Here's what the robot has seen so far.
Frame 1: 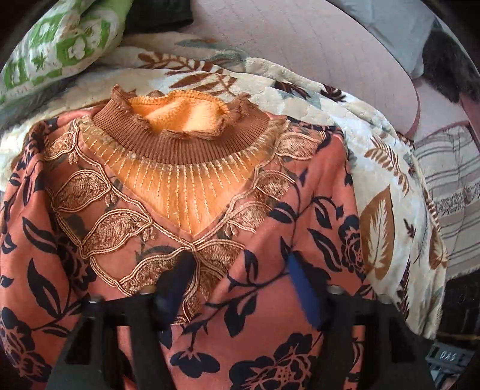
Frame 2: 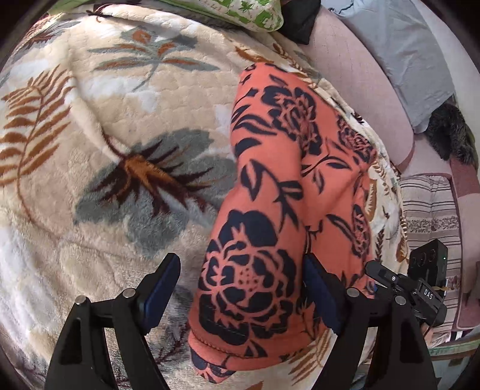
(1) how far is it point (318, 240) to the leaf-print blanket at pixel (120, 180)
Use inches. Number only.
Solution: 6.4
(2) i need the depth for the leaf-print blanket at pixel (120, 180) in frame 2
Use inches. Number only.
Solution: 4.6
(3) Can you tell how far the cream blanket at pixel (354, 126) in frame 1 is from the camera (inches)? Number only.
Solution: 10.2
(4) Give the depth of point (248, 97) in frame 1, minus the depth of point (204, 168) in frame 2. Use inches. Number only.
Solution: 1.3
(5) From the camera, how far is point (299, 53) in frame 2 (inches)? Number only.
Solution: 12.2
